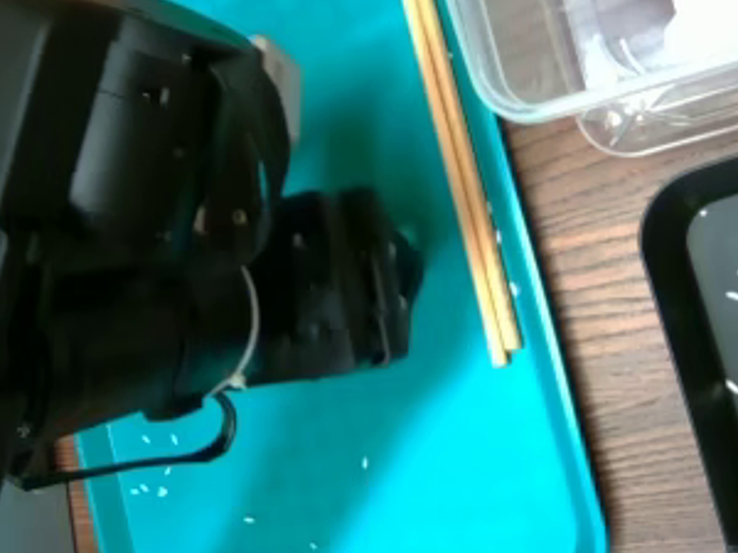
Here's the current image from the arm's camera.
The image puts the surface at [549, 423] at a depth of 34.9 centimeters.
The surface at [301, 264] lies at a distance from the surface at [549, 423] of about 14.0 centimeters.
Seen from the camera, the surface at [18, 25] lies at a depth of 16.2 centimeters.
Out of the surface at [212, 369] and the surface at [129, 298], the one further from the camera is the surface at [212, 369].
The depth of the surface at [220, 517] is 43.9 centimeters.
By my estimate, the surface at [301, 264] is 28.0 centimeters from the camera.
